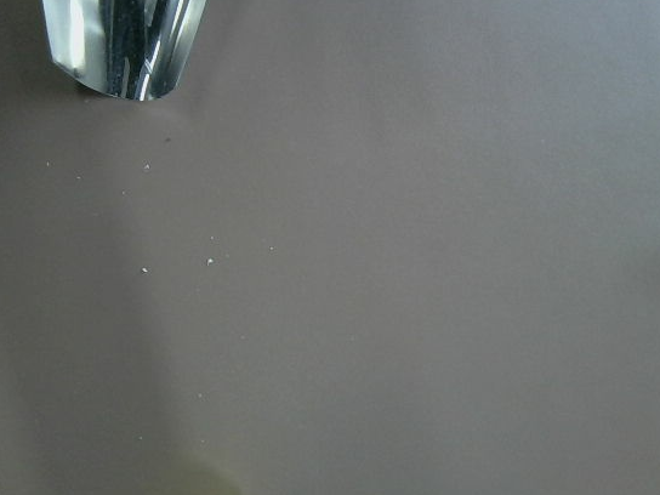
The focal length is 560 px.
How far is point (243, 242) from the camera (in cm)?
34.4
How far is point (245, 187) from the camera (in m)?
0.339
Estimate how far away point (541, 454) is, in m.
0.384
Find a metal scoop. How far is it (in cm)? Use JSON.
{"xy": [126, 11], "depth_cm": 30.1}
